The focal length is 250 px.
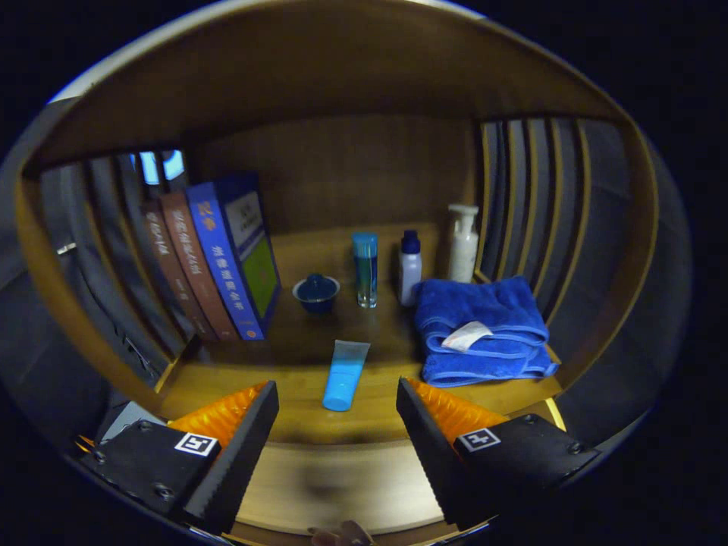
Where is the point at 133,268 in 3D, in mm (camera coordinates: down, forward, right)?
(-12, 222, -301)

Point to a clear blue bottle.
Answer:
(365, 269)

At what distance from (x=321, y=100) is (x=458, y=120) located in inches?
10.56

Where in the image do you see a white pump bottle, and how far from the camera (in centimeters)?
(463, 243), 39.1 centimeters

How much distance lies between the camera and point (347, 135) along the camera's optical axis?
37.2 cm

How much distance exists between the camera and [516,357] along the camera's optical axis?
0.233 m

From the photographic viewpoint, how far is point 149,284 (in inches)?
9.73

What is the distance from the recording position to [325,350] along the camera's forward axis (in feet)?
1.098

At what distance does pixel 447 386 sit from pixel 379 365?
0.312 feet

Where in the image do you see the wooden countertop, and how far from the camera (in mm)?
(301, 395), 257 mm

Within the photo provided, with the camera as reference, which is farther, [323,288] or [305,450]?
[323,288]

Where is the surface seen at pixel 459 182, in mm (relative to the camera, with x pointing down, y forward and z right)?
(-201, 427, 189)

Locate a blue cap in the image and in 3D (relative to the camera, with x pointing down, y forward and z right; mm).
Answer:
[410,244], at (-51, 383, 74)

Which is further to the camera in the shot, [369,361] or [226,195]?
[369,361]

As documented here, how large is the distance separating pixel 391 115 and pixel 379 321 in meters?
0.409

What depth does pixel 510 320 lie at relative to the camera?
0.262m

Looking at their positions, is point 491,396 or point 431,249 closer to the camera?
point 491,396

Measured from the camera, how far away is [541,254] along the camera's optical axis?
27.9 centimetres

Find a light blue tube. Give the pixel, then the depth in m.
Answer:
(344,374), 0.267 m

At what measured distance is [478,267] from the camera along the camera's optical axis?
19.02 inches

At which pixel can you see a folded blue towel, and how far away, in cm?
[483,331], 24.9 cm

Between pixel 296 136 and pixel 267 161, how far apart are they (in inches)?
2.90

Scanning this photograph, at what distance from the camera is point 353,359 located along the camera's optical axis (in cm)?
30.3
